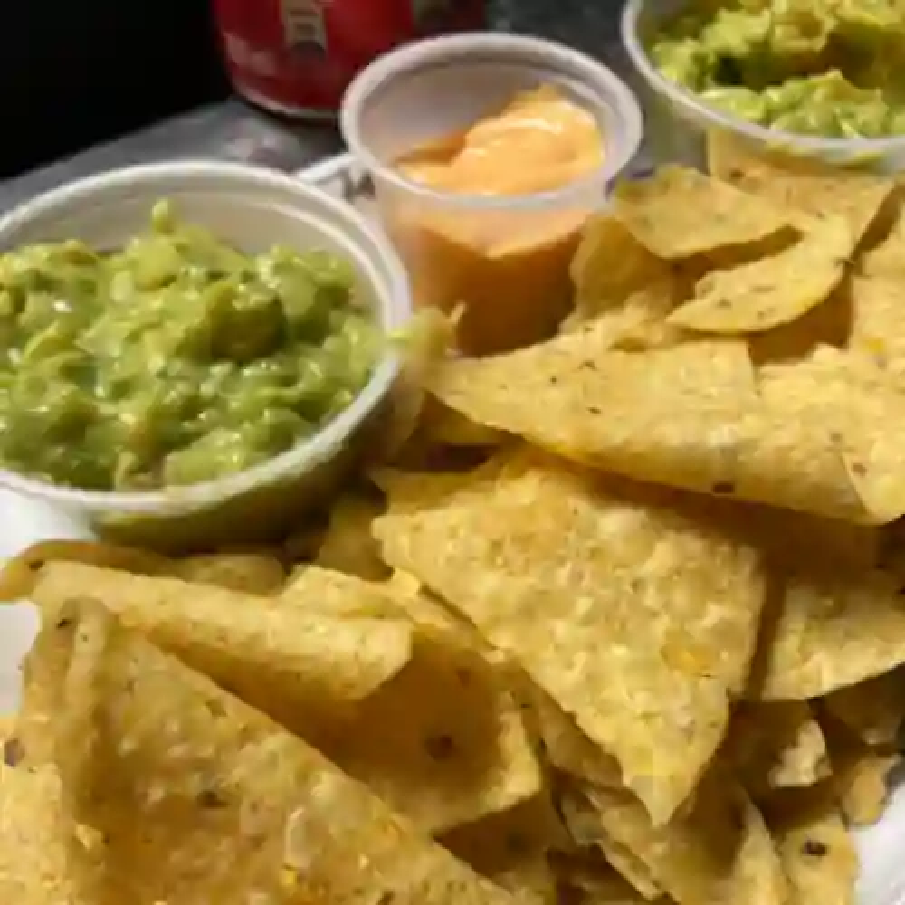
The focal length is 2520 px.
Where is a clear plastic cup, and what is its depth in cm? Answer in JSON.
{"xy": [482, 228], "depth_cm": 52.5}
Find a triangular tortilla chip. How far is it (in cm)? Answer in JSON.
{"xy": [600, 609], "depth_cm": 45.5}
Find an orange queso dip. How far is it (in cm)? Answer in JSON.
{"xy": [500, 236], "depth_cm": 52.6}
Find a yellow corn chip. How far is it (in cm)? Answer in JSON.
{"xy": [699, 419], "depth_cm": 45.8}
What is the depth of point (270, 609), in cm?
45.1
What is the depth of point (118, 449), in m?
0.470
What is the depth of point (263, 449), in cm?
47.3
